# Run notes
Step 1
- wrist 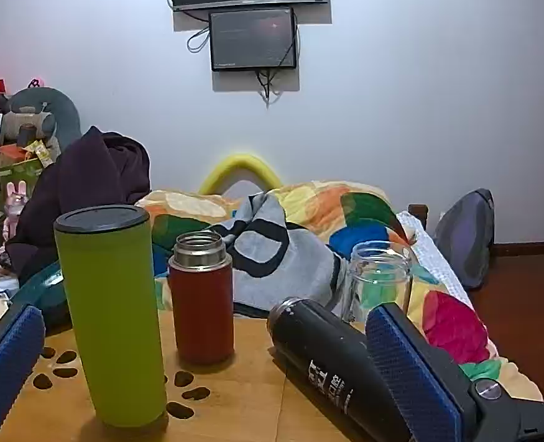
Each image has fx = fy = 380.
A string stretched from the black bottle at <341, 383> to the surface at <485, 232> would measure 170.7cm.
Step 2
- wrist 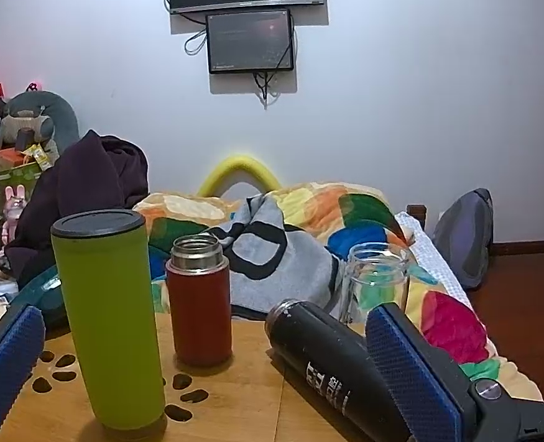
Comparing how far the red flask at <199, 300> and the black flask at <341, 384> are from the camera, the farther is the red flask.
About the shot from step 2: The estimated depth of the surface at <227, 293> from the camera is 36.6cm.
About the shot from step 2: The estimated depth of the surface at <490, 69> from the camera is 168.2cm.
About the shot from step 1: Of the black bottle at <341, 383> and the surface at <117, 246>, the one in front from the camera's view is the surface at <117, 246>.
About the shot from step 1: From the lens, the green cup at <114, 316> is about 22.6cm away.
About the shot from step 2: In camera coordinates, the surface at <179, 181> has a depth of 195.6cm.
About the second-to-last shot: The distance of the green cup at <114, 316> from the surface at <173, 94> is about 176.8cm.
